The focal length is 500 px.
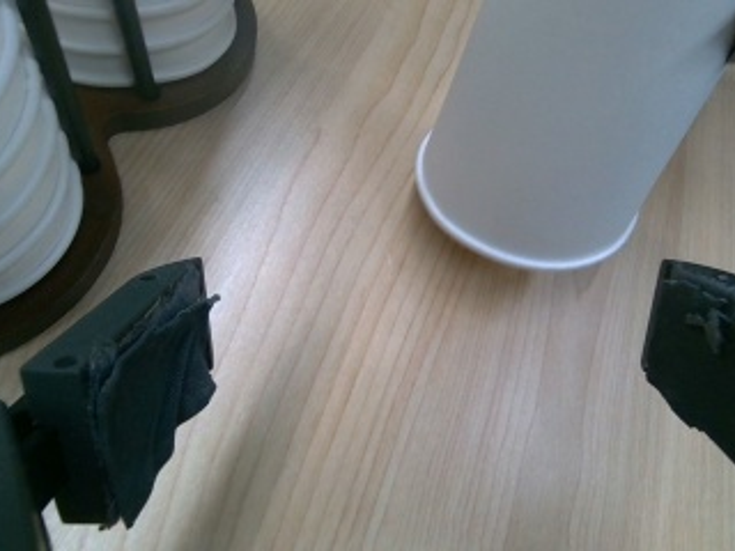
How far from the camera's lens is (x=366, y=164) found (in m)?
0.208

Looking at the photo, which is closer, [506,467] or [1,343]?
[1,343]

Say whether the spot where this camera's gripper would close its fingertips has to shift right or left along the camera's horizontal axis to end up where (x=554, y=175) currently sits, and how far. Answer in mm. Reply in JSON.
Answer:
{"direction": "right", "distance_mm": 44}

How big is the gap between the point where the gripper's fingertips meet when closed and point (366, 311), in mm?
68

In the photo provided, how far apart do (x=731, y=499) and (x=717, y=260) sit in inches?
4.31

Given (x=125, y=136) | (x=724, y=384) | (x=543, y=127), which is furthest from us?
(x=125, y=136)

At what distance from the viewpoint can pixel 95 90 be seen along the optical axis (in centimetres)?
17.8

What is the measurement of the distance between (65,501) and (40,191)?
0.096 metres

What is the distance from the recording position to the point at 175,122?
0.193 meters

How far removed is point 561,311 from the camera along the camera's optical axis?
0.200 meters

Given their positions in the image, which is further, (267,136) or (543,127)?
(267,136)

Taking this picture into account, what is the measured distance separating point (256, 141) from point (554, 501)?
17.3 centimetres

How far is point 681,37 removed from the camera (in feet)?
0.373

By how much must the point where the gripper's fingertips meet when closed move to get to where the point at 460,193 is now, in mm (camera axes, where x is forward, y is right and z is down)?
(56, 20, -35)

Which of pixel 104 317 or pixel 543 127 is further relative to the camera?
pixel 543 127

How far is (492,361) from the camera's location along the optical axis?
0.184 meters

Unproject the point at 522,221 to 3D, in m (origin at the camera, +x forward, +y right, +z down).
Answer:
(0.162, 0.051, -0.018)

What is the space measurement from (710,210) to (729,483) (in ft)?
0.440

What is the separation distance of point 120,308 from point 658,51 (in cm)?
12.8

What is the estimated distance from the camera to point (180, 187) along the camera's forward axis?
0.184 meters

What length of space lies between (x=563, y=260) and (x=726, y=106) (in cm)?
21.2

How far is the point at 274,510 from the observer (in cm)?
14.7

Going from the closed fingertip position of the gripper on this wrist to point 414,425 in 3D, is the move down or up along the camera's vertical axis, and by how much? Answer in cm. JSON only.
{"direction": "down", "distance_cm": 4.3}

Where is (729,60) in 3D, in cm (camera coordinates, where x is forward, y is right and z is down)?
(12.3, 9.1, -5.4)

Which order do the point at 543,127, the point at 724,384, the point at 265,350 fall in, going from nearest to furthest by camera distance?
the point at 724,384 < the point at 543,127 < the point at 265,350

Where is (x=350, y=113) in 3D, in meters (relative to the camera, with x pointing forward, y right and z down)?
(0.218, -0.007, -0.071)

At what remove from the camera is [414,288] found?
0.189 meters
